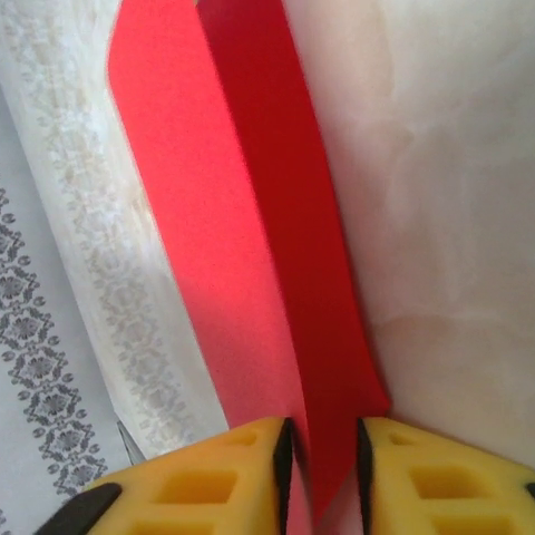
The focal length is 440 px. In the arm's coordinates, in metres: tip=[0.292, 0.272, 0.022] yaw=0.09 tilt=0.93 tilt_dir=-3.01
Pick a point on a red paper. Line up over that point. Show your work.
Red paper: pixel (229, 153)
Where the gripper would land: (325, 437)
Error right in the picture: about -0.024 m
Error up in the picture: about 0.056 m
Picture right, in the arm's axes = (cos(yaw), sin(yaw)) = (cos(0.09), sin(0.09)) = (0.996, 0.090)
Picture up, in the arm's axes = (-sin(yaw), cos(yaw)) = (-0.090, 0.996)
Move = error right * picture right + error up * picture up = -0.024 * (0.996, 0.090) + 0.056 * (-0.090, 0.996) = (-0.029, 0.054) m
Goal = tip + move = (0.292, 0.272) + (-0.029, 0.054) = (0.263, 0.326) m
Length of the move = sqrt((-0.029)^2 + 0.054^2) = 0.061 m
Already lined up (within 0.02 m)? 0.061 >= 0.02, so no
